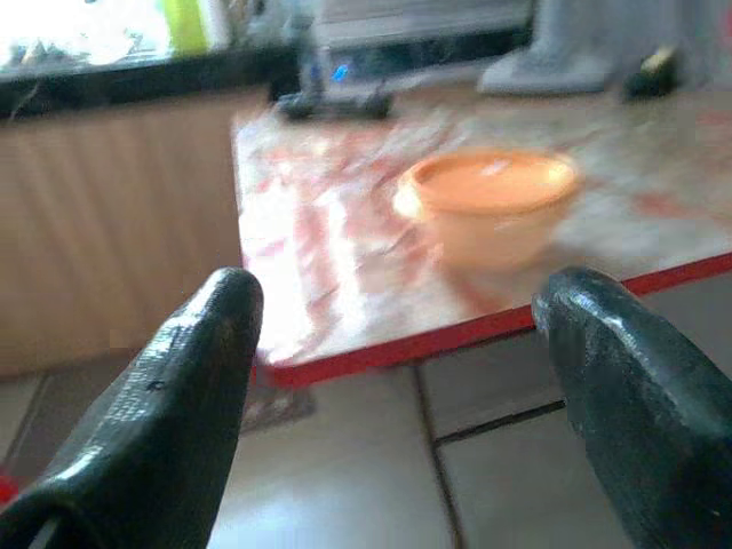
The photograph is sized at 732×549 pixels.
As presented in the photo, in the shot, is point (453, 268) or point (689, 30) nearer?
point (453, 268)

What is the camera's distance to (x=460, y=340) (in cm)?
29.3

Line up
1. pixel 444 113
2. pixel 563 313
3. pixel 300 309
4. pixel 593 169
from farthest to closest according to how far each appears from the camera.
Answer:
pixel 444 113
pixel 593 169
pixel 300 309
pixel 563 313

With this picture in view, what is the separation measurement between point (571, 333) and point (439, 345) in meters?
0.20

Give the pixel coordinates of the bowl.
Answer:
(492, 200)

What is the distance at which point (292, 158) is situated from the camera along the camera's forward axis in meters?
0.63

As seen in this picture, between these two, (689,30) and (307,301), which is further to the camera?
(689,30)

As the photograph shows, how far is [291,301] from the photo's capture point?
0.32 m

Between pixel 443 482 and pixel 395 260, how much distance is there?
572mm

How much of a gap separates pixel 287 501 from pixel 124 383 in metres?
1.01

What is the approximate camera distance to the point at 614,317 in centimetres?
7.7

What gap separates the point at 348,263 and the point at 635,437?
297mm

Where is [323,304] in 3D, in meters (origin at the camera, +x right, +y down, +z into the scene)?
(-0.031, 0.021, 0.311)

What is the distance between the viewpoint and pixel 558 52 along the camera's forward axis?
0.93m

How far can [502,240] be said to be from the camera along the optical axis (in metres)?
0.32

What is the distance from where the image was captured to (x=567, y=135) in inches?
24.68

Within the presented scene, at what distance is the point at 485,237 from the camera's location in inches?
12.60

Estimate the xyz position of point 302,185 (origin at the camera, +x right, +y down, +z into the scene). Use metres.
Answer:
(-0.076, -0.098, 0.529)
